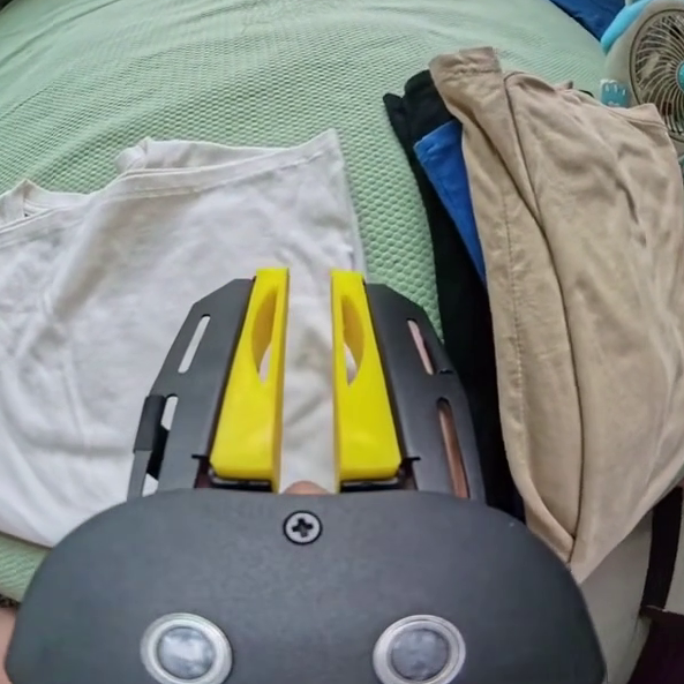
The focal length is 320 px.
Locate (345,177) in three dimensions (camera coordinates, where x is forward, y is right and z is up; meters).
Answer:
(0.241, 0.004, 0.134)

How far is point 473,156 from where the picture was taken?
0.536 ft

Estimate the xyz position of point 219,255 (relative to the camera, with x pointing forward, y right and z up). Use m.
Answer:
(0.221, -0.091, 0.062)

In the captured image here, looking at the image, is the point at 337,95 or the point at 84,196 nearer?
the point at 84,196

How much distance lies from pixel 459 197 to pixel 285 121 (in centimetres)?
18.6

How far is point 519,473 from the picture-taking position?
0.16 m

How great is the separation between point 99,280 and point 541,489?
329mm

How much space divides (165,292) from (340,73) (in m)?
0.29

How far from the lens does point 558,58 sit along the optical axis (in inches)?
14.05

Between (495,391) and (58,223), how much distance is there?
1.229 feet

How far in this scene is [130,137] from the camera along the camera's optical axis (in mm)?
227

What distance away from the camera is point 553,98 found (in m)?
0.16

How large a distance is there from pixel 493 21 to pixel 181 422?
2.377ft

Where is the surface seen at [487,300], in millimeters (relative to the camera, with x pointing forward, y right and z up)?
(190, 91, 23)

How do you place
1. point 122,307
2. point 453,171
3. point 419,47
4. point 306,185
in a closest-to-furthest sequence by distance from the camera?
point 453,171 < point 122,307 < point 306,185 < point 419,47

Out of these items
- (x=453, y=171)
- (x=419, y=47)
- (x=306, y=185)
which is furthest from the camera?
(x=419, y=47)

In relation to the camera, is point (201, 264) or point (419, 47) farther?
point (419, 47)

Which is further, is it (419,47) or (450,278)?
(419,47)

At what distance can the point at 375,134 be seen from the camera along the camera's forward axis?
255 millimetres

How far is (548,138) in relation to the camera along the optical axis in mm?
151

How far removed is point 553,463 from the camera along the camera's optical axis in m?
0.15

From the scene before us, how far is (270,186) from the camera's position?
235mm

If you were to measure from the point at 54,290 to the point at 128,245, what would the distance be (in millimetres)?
79
